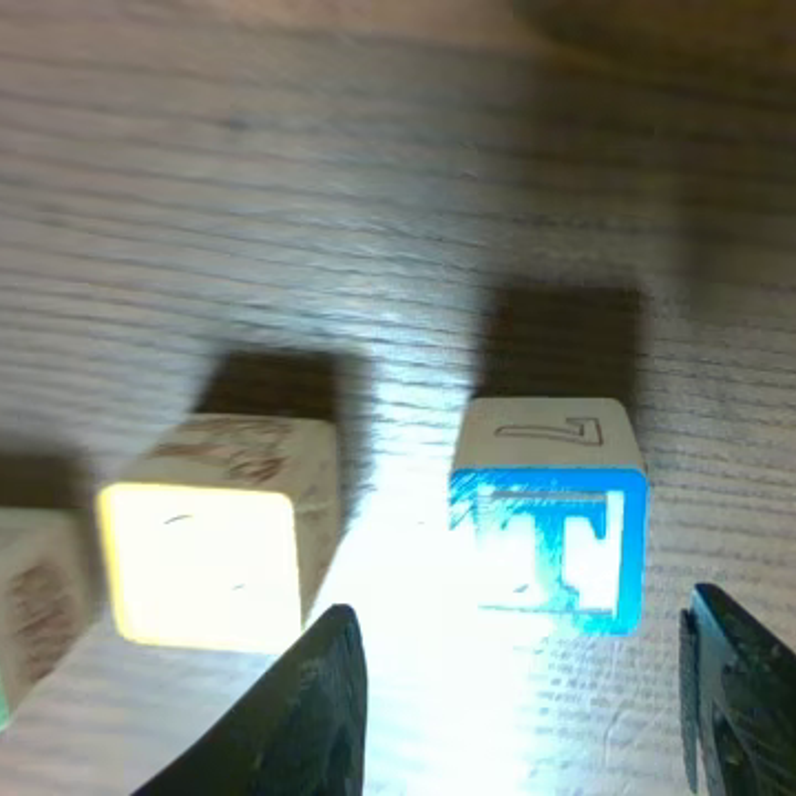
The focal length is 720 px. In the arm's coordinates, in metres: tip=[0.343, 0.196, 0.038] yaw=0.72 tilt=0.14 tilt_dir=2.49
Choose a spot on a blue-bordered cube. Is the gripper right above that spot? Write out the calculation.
Blue-bordered cube: at (549, 489)
Where the gripper would land: (509, 589)
Error right in the picture ≈ 0.007 m
Error up in the picture ≈ 0.017 m
Picture right, in the arm's axes = (cos(yaw), sin(yaw)) = (cos(0.72), sin(0.72)) = (0.752, 0.659)
Picture up, in the arm's axes = (-sin(yaw), cos(yaw)) = (-0.659, 0.752)
Move = error right · picture right + error up · picture up = 0.007 · (0.752, 0.659) + 0.017 · (-0.659, 0.752) = (-0.006, 0.017) m
New position = tip + move = (0.343, 0.196) + (-0.006, 0.017) = (0.337, 0.213) m
Length of the move = √((-0.006)² + 0.017²) = 0.018 m
Lined up (within 0.02 m)? 0.018 < 0.02, so yes
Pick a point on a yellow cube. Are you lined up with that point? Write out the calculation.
Yellow cube: at (220, 509)
Where the gripper would land: (509, 589)
Error right in the picture ≈ -0.045 m
Error up in the picture ≈ 0.011 m
Picture right, in the arm's axes = (cos(yaw), sin(yaw)) = (cos(0.72), sin(0.72)) = (0.752, 0.659)
Picture up, in the arm's axes = (-sin(yaw), cos(yaw)) = (-0.659, 0.752)
Move = error right · picture right + error up · picture up = -0.045 · (0.752, 0.659) + 0.011 · (-0.659, 0.752) = (-0.041, -0.021) m
New position = tip + move = (0.343, 0.196) + (-0.041, -0.021) = (0.302, 0.175) m
Length of the move = √((-0.041)² + (-0.021)²) = 0.046 m
Lined up (within 0.02 m)? 0.046 ≥ 0.02, so no
